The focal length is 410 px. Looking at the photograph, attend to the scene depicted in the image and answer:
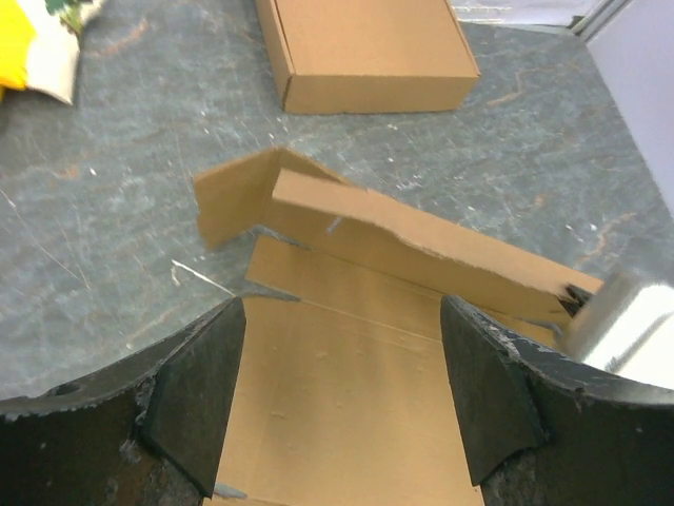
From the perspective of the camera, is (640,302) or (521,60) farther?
(521,60)

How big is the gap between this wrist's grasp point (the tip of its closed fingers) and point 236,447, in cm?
27.2

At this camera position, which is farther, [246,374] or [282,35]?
[282,35]

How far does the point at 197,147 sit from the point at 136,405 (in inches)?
16.54

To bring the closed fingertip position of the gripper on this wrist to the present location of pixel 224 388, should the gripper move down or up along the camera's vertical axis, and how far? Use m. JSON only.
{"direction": "down", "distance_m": 0.022}

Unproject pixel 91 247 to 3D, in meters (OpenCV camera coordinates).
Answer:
(-0.235, -0.005, 0.380)

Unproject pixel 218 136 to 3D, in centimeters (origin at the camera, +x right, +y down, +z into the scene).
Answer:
(-14.0, -13.0, 46.0)

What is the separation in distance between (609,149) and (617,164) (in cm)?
3.0

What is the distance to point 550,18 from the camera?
29.74 inches

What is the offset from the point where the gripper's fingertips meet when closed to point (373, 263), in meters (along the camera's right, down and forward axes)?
(0.034, -0.008, 0.289)

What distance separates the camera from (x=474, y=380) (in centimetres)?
11.0

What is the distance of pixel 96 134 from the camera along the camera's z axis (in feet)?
1.373

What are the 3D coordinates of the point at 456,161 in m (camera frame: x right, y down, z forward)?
(0.154, -0.123, 0.558)

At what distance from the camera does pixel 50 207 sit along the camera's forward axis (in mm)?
381

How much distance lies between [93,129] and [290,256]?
9.51 inches

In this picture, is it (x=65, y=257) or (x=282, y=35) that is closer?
(x=65, y=257)

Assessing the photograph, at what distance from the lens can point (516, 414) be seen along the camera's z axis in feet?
0.271

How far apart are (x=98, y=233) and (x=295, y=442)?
0.879 feet

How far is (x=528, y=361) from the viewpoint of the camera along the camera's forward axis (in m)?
0.086

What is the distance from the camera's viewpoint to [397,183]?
513 millimetres

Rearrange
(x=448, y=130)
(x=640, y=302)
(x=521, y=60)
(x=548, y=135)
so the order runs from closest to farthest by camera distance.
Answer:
(x=640, y=302), (x=448, y=130), (x=548, y=135), (x=521, y=60)

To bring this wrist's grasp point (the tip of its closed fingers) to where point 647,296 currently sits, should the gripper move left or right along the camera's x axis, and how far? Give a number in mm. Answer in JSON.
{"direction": "right", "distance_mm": 94}

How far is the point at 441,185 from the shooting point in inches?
21.08

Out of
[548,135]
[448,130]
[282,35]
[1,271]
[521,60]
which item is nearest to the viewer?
[1,271]

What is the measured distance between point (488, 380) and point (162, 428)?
2.88 inches

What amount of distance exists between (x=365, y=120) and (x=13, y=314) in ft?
1.399

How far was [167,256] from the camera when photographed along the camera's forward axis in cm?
39.8
